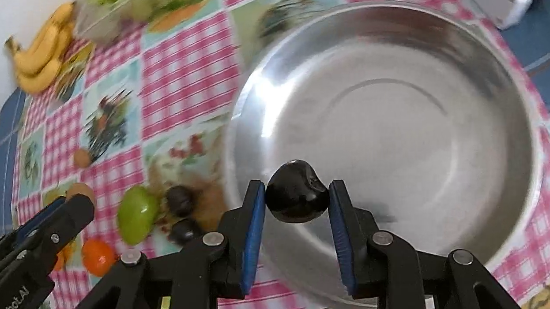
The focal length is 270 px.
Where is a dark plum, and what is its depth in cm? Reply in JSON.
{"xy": [298, 197], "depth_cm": 11.1}
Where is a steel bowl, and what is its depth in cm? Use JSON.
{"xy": [383, 98], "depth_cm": 20.8}
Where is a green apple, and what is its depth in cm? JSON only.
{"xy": [137, 214], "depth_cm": 18.7}
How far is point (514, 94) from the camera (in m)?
0.154
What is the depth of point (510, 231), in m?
0.120
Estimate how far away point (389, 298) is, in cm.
5.3
